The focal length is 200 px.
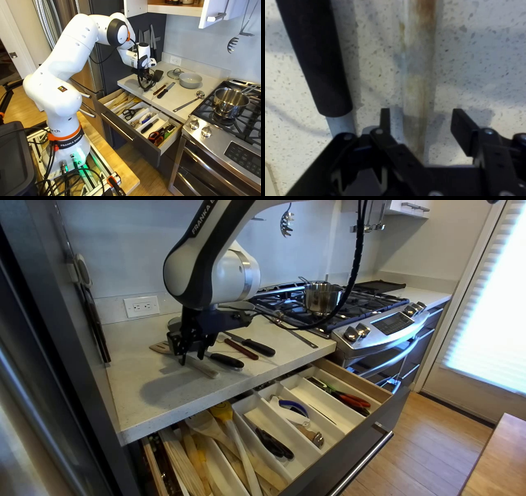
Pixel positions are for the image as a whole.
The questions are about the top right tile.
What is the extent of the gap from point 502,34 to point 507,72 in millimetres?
35

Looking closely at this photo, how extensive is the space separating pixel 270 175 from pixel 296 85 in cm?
11.0

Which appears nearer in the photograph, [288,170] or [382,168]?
[382,168]

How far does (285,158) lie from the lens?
185 millimetres

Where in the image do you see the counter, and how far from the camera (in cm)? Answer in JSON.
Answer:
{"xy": [521, 16], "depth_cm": 14.5}

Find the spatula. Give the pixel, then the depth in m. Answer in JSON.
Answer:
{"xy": [317, 62], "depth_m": 0.118}

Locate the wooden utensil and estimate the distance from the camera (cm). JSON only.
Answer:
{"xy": [416, 90], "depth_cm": 15.4}

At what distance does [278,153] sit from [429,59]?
0.522 feet

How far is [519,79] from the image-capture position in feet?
0.581

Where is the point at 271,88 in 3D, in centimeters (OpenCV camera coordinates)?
(-9.2, -0.7, 14.3)

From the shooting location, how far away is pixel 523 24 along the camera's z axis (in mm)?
148

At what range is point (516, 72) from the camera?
0.564 feet

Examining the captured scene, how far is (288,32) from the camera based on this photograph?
0.353 feet

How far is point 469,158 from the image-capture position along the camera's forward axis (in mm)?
230

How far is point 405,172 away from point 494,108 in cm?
14.2

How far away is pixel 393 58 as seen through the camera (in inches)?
5.75

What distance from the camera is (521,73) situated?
0.174 meters

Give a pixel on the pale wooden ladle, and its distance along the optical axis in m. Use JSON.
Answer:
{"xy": [417, 78], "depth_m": 0.149}

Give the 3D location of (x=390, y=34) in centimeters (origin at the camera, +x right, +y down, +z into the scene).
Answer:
(-0.3, -4.3, 13.6)

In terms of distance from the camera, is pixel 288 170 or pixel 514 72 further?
pixel 288 170

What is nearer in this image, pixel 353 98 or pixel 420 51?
pixel 420 51
